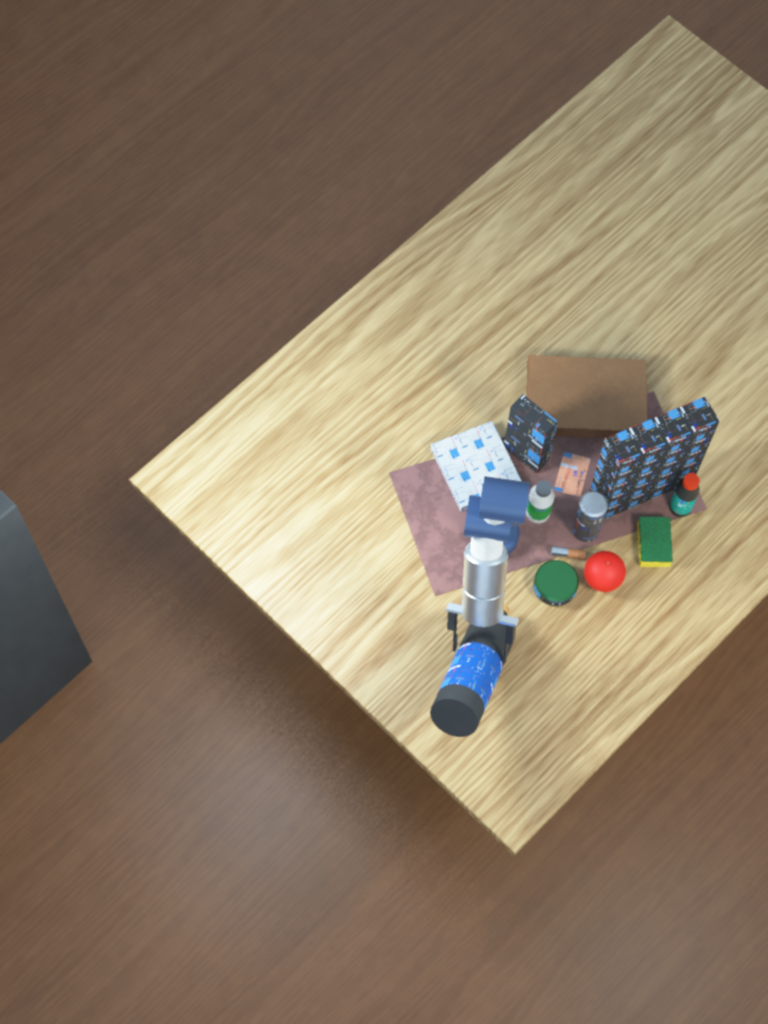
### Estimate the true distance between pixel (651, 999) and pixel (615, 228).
1.6 meters

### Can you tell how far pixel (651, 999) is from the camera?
3.6 meters

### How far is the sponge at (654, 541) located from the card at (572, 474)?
0.2 meters

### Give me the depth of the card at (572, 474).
3.3 meters

